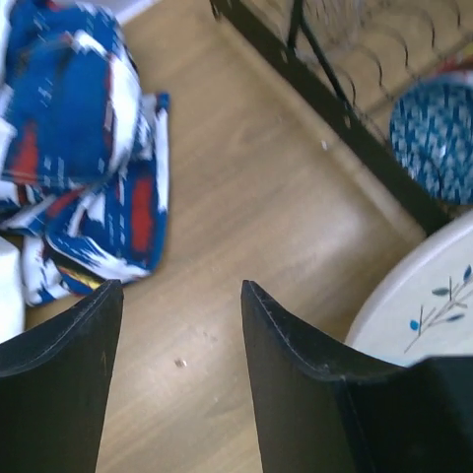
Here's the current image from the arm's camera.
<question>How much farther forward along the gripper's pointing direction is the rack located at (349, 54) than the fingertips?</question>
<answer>About 34.6 cm.</answer>
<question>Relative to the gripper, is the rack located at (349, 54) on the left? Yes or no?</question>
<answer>No.</answer>
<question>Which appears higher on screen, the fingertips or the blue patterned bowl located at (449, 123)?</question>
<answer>The blue patterned bowl located at (449, 123).</answer>
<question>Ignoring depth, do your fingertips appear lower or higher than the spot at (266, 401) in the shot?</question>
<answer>Higher.</answer>
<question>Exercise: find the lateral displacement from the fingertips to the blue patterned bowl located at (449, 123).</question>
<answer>23.2 cm to the right.</answer>
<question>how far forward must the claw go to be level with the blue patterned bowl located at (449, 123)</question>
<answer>About 21.8 cm.</answer>
